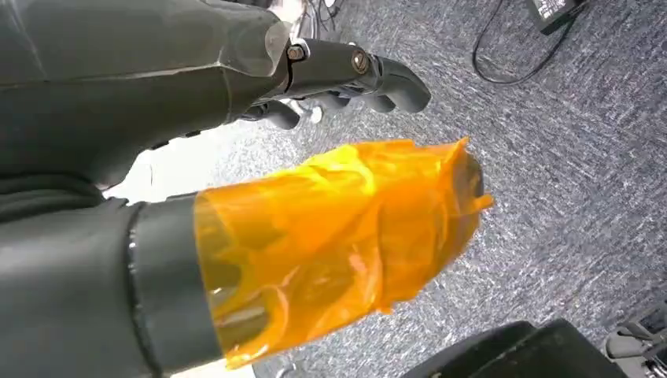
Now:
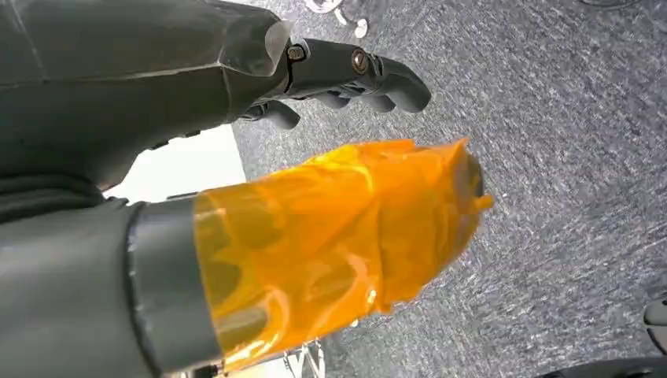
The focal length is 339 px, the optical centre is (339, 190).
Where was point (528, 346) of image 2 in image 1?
out of view
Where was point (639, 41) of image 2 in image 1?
[538, 107]
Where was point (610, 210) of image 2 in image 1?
[554, 251]
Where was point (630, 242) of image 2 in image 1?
[577, 278]
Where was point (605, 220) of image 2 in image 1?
[551, 261]
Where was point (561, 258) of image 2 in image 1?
[523, 303]
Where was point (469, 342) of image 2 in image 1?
out of view
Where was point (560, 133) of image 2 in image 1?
[497, 187]
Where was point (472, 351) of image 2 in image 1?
out of view
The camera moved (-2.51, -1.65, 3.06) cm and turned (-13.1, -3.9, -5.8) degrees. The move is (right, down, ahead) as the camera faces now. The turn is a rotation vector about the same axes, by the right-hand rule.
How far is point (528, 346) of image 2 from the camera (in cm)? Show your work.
Match in image 1: out of view, so can't triangulate
Depth by eye ≈ 57.2 cm
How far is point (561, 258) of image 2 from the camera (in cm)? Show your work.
Match in image 1: (523, 303)
Lens distortion: small
With the camera's turn undone = (523, 303) rotated by (13.1, 3.9, 5.8) degrees = (534, 243)
Parallax in x = 534 - 561 = -27 px
Pixels from centre = 534 - 339 = 195 px
Depth = (focal length * move right - pixels from centre * move ahead) / parallax = (339 * (-2.51) - 195 * 3.06) / (-27) = (-850.89 - 596.7) / (-27) = -1447.59 / (-27) = 53.6 cm
